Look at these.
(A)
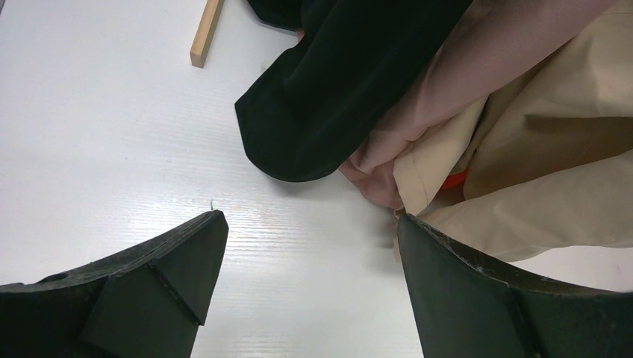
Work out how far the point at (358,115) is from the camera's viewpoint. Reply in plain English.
It's 0.231 m away.
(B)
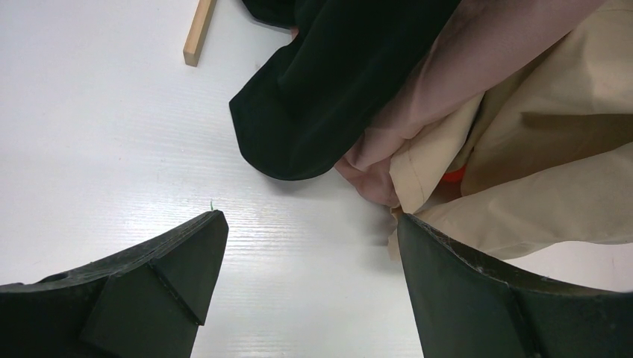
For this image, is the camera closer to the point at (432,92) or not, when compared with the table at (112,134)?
yes
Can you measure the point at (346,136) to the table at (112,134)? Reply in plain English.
roughly 0.238 m
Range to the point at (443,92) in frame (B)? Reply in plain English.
Its depth is about 0.220 m.
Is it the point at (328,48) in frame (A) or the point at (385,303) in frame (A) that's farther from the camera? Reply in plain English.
The point at (385,303) in frame (A) is farther.
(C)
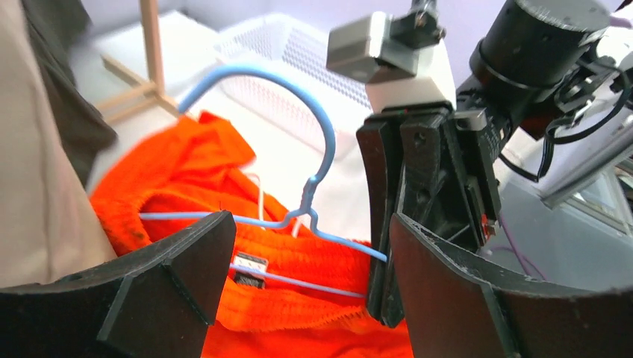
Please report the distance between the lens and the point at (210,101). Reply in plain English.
0.633 m.
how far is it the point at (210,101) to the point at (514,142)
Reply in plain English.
About 0.528 m.
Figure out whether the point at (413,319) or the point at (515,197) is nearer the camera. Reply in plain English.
It's the point at (413,319).
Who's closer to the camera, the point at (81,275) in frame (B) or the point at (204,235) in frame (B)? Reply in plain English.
Closer: the point at (81,275) in frame (B)
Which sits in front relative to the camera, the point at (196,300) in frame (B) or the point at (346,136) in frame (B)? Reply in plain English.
the point at (196,300) in frame (B)
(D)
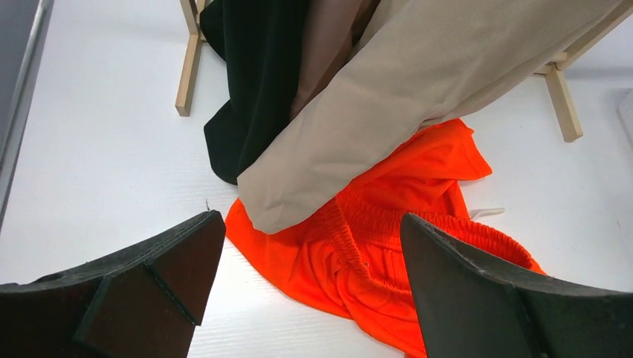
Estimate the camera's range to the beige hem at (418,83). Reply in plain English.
I'd estimate 0.168 m.
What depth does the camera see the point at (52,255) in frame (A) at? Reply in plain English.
Maybe 0.285 m.
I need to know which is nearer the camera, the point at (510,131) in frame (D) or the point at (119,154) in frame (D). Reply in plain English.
The closer one is the point at (119,154) in frame (D).
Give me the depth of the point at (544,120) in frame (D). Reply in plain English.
It's roughly 0.526 m from the lens.
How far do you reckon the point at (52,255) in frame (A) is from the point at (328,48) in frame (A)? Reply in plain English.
Around 0.297 m.
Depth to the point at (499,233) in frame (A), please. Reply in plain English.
Around 0.233 m.
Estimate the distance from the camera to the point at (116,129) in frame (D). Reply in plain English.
I'd estimate 0.415 m.
